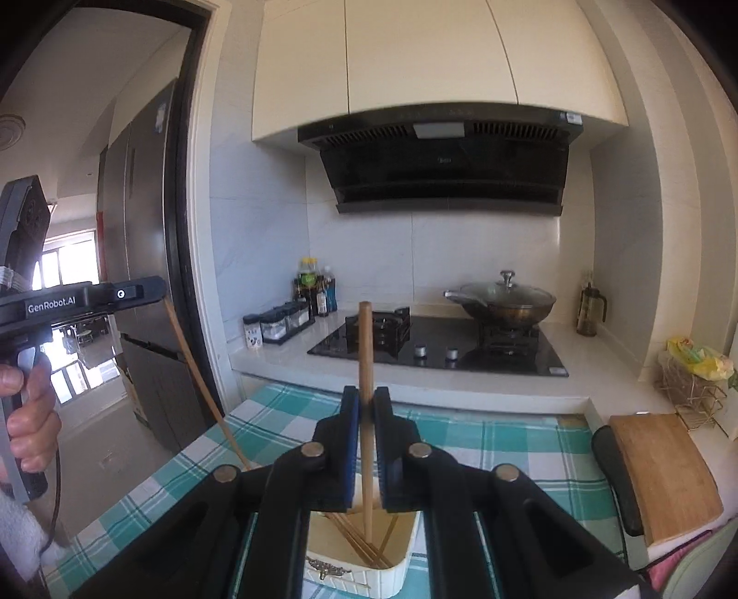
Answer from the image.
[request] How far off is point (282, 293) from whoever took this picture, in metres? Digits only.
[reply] 1.097
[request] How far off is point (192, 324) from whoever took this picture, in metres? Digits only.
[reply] 0.762
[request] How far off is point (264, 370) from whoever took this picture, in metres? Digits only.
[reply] 0.793
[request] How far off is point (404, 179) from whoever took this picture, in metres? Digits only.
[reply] 0.910
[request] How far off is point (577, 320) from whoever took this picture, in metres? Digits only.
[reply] 0.916
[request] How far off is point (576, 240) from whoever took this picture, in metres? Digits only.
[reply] 0.862
